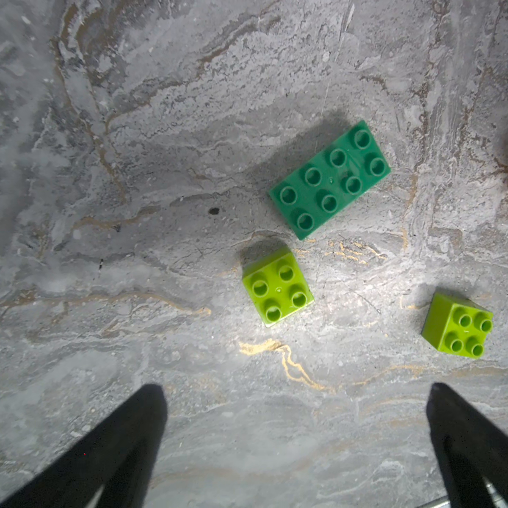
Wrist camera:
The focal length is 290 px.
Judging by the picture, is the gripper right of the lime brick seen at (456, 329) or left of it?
Left.
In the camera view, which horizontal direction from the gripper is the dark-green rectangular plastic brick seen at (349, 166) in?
Right.
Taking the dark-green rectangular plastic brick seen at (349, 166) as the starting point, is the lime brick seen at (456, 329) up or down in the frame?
Down.
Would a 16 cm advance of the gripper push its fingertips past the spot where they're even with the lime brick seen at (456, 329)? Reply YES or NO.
YES.
